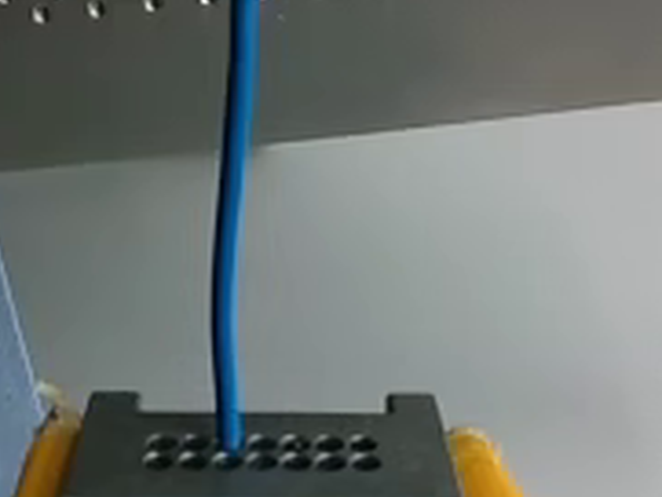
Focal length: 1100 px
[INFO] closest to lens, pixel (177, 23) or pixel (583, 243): pixel (177, 23)
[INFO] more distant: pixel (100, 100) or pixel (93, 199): pixel (93, 199)
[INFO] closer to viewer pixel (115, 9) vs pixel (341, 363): pixel (115, 9)
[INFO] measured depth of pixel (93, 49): 40.4 centimeters
